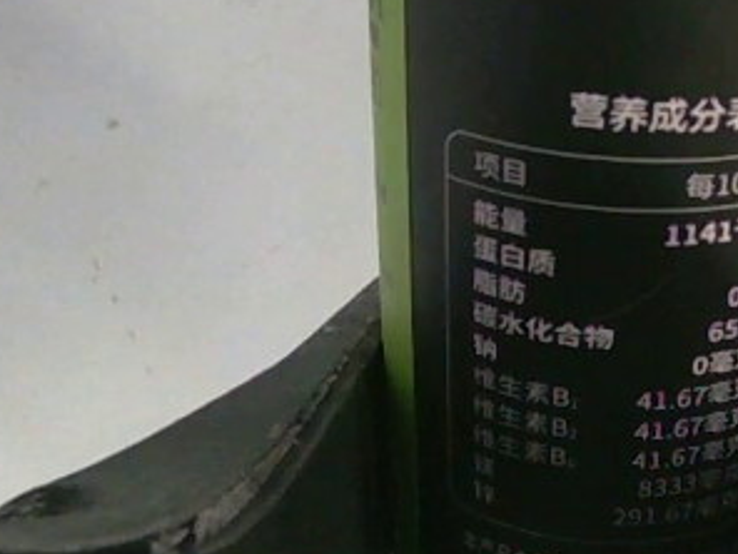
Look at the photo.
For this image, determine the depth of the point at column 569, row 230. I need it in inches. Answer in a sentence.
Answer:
From the lens, the point at column 569, row 230 is about 3.5 inches away.
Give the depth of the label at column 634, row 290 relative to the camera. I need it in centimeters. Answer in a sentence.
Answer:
Looking through the camera, the label at column 634, row 290 is about 8.9 centimeters away.
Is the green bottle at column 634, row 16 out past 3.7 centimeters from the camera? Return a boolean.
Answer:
true
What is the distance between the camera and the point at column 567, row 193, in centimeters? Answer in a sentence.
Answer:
The z-distance from the camera to the point at column 567, row 193 is 8.7 centimeters.
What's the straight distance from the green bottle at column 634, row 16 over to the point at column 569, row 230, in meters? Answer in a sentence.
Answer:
The direct distance between the green bottle at column 634, row 16 and the point at column 569, row 230 works out to 0.019 meters.
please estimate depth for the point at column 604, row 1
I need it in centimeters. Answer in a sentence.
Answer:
The distance from the camera to the point at column 604, row 1 is 7.9 centimeters.
